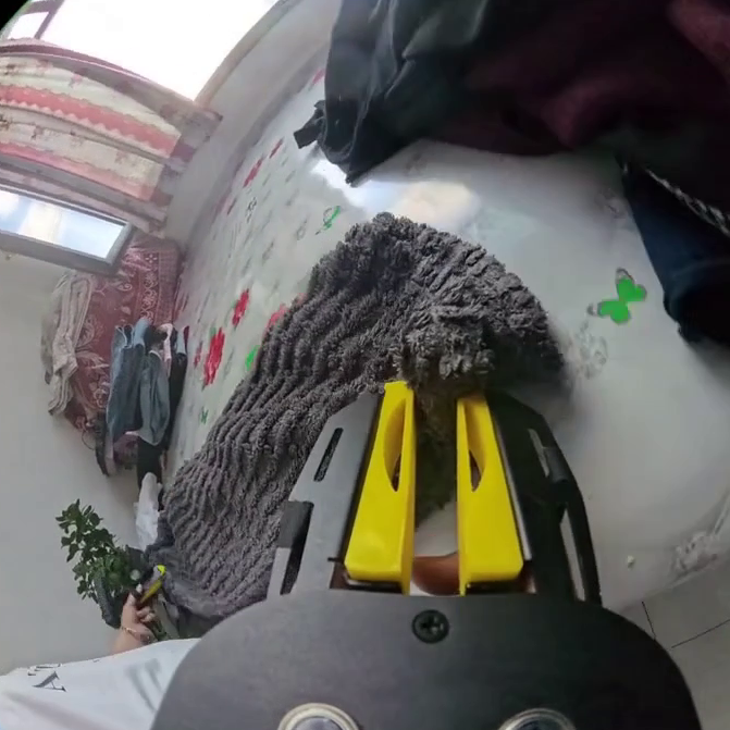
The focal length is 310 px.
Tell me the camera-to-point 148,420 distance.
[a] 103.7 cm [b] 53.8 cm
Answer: [a] 103.7 cm
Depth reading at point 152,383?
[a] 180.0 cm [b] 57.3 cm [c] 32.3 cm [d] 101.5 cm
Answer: [d] 101.5 cm
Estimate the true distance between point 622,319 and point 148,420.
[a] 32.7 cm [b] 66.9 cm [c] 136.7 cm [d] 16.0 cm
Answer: [c] 136.7 cm
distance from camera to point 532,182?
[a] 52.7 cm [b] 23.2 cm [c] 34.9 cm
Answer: [b] 23.2 cm
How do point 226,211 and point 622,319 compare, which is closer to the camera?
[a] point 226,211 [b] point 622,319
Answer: [b] point 622,319
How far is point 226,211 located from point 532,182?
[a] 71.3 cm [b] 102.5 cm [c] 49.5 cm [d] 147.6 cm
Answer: [d] 147.6 cm
